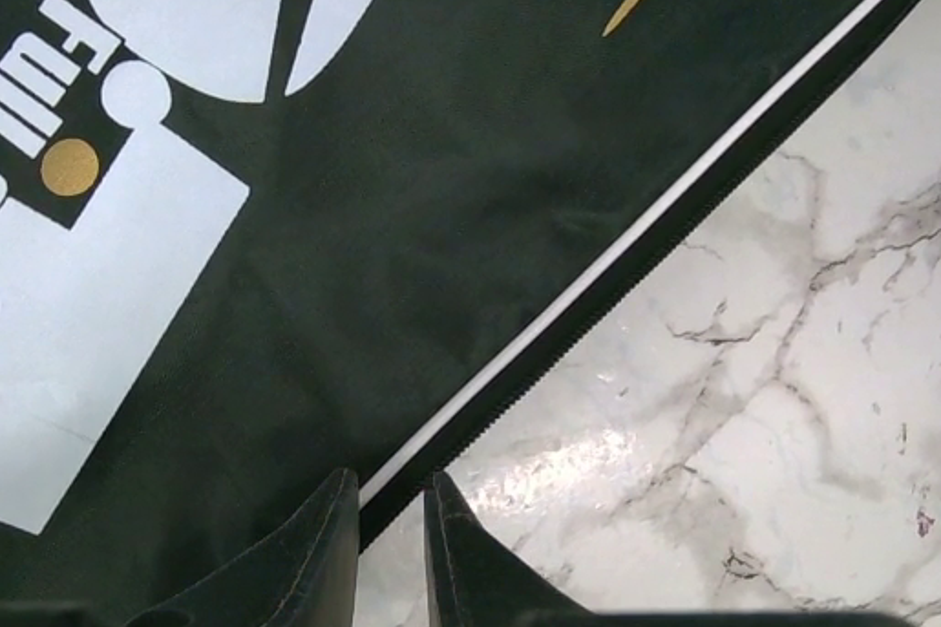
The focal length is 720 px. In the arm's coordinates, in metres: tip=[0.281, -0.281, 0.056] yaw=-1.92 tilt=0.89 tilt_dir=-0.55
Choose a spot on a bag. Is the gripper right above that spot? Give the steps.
Bag: pixel (203, 229)
Going straight down, the gripper lands at: (381, 481)
Gap right in the image ≈ -0.038 m
Gap up in the image ≈ 0.053 m
Image right, in the arm's axes = (cos(yaw), sin(yaw)) = (cos(-1.92), sin(-1.92)) = (-0.342, -0.940)
Image up, in the arm's axes = (-sin(yaw), cos(yaw)) = (0.940, -0.342)
Move = gap right · image right + gap up · image up = -0.038 · (-0.342, -0.940) + 0.053 · (0.940, -0.342) = (0.063, 0.018) m
New position = tip + move = (0.281, -0.281) + (0.063, 0.018) = (0.344, -0.263) m
Length of the move = √(0.063² + 0.018²) = 0.066 m
Lined up (within 0.02 m)? 0.066 ≥ 0.02, so no
